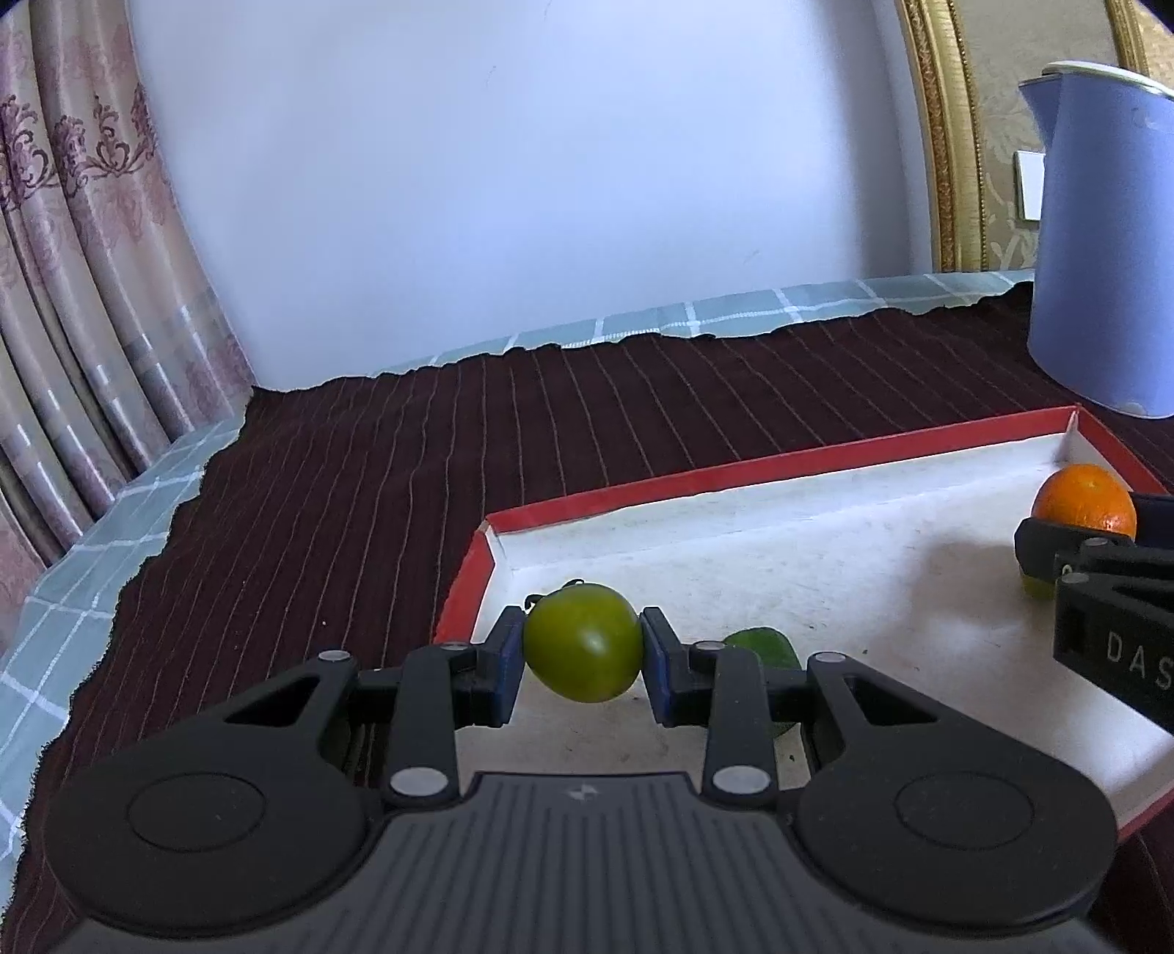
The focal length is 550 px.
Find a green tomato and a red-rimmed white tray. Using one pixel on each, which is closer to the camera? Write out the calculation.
Green tomato: pixel (580, 637), depth ≈ 13.1 cm
Red-rimmed white tray: pixel (874, 551), depth ≈ 21.5 cm
Comparison: 13.1 < 21.5
Closer to the camera: green tomato
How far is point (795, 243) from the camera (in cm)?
67.2
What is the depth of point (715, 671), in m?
0.096
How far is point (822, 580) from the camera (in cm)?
21.3
